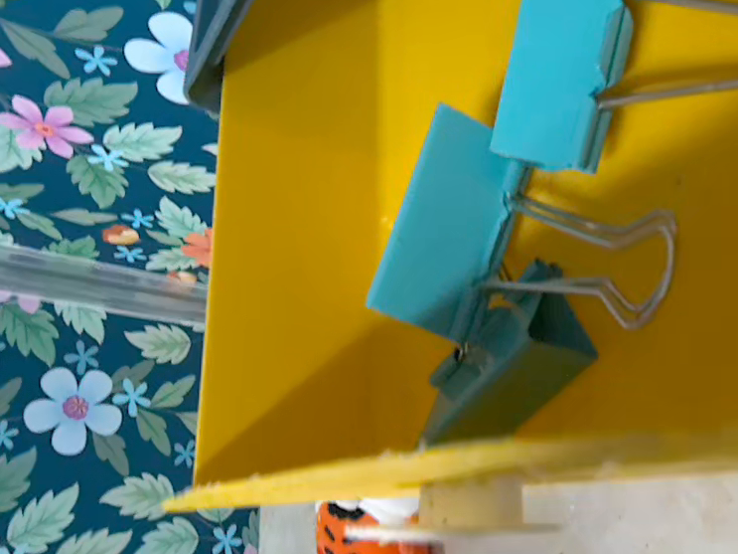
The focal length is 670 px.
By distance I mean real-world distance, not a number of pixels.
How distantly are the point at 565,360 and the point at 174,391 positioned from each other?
2.506ft

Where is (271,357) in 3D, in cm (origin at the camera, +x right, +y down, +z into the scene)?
(-2.7, 2.2, 20.5)

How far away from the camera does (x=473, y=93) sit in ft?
0.643

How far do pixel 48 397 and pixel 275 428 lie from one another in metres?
0.668

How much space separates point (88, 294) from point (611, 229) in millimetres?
768

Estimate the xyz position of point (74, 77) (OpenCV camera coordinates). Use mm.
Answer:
(-230, -150, 574)

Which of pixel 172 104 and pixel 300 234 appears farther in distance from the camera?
pixel 172 104

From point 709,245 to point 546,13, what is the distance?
2.57 inches

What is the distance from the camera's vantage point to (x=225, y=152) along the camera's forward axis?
21.2 centimetres

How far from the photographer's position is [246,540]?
820 mm

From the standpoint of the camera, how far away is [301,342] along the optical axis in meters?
0.210

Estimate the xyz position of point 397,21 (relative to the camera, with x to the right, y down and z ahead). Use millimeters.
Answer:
(12, -84, 235)

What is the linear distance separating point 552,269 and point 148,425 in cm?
74.3

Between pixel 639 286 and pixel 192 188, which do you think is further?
pixel 192 188

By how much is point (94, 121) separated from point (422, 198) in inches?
20.67

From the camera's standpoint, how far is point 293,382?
0.676ft

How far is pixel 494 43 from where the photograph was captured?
0.189 meters

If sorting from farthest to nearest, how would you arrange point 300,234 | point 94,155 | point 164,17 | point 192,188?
1. point 192,188
2. point 94,155
3. point 164,17
4. point 300,234

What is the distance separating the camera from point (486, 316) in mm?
166

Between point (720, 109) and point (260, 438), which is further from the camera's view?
point (260, 438)

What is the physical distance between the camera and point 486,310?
166mm

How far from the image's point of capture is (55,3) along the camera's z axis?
0.515m

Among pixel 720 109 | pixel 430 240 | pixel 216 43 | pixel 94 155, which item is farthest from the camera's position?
pixel 94 155
